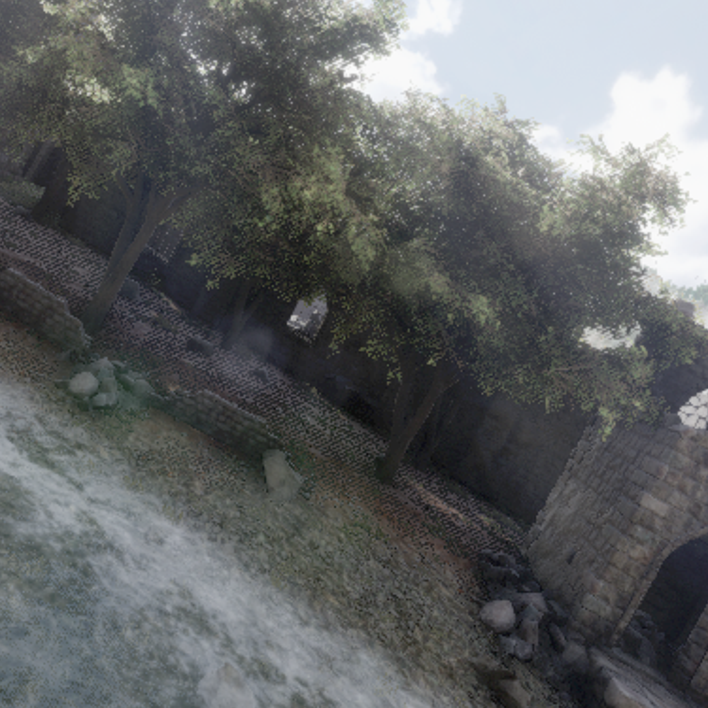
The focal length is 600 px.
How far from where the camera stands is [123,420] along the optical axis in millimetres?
13588

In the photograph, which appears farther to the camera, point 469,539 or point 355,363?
point 355,363

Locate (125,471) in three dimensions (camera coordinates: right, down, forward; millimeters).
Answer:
(-4577, 2292, 12189)

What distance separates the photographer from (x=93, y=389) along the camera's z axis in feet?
44.3

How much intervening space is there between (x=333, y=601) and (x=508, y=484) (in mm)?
19102

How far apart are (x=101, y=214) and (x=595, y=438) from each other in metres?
24.8

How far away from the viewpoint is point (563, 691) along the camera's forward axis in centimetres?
1454

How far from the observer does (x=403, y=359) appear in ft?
63.2

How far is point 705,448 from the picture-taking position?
15654 mm

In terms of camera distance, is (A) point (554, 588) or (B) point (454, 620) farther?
(A) point (554, 588)

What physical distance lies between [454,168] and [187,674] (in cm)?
1212

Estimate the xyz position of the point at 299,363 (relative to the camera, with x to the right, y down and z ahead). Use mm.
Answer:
(-2738, 363, 29869)

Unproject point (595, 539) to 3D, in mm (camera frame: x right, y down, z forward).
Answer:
(6567, 4969, 17080)

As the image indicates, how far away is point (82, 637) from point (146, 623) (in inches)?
40.1

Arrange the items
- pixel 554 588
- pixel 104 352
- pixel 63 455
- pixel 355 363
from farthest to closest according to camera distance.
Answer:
pixel 355 363 > pixel 554 588 > pixel 104 352 > pixel 63 455

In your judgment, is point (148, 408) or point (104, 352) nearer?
point (148, 408)

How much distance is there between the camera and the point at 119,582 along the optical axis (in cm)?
983

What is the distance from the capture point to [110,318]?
17.6 meters

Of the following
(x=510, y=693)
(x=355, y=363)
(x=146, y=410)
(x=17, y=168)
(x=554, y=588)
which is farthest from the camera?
(x=17, y=168)

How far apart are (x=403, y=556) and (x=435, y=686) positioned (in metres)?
3.64

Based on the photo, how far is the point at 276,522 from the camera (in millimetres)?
13645

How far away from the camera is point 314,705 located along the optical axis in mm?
10022

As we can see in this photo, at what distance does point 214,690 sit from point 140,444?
19.7 ft
